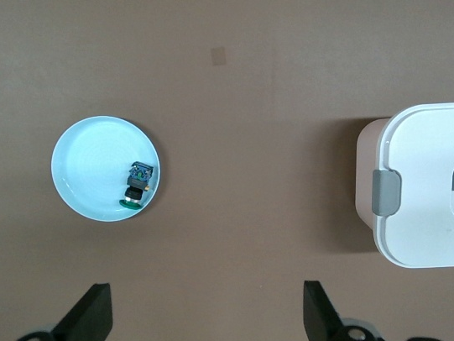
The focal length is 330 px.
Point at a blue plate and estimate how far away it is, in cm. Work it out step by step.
Location: (94, 154)
Endpoints: (51, 168), (159, 168)
Size in pixels = 159 − 51 = 108 px
True size ≈ 18.5 cm
Depth = focal length × true size / size in pixels = 330 × 18.5 / 108 = 56.5 cm
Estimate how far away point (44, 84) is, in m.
0.551
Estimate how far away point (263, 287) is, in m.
0.627
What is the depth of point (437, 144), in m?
0.436
